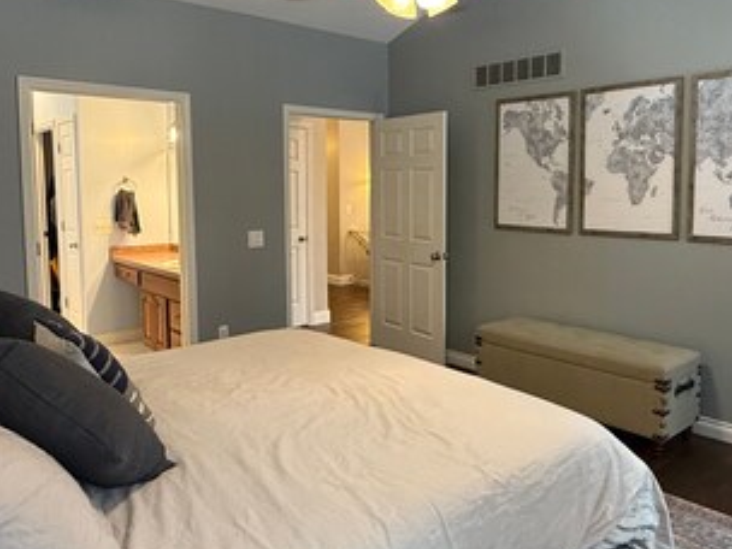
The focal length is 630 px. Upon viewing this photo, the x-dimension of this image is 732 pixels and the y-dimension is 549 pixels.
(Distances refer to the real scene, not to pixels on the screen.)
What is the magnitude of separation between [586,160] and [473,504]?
2862mm

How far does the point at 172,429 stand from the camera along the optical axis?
1.88 meters

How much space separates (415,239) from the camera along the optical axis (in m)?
4.74

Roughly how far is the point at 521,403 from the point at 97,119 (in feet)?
15.2

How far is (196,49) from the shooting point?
408cm

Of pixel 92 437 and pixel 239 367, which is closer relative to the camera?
pixel 92 437

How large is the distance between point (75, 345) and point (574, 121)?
315cm

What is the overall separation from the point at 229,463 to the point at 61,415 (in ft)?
1.45

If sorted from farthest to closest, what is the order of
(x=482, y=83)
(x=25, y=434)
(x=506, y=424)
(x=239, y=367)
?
(x=482, y=83), (x=239, y=367), (x=506, y=424), (x=25, y=434)

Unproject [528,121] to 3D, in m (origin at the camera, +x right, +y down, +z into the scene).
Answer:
(1.10, -1.03, 4.07)

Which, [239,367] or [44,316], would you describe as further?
[239,367]

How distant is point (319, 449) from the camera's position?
1.71 meters

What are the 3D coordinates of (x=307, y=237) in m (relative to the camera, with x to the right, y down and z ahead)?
(-0.55, -0.38, 6.07)

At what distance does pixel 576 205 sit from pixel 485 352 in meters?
1.10

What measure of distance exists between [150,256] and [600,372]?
382cm

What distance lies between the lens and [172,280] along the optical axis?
476 cm

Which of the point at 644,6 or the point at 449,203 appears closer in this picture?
the point at 644,6

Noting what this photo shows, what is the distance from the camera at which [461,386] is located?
7.00 ft

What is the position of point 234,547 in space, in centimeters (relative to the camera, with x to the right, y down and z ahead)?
(-25, 52, 127)

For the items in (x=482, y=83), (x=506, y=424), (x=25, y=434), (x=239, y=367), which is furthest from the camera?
(x=482, y=83)

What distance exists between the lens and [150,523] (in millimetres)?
1364

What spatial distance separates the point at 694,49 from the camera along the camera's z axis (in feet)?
10.6

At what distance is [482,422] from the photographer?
6.01 ft
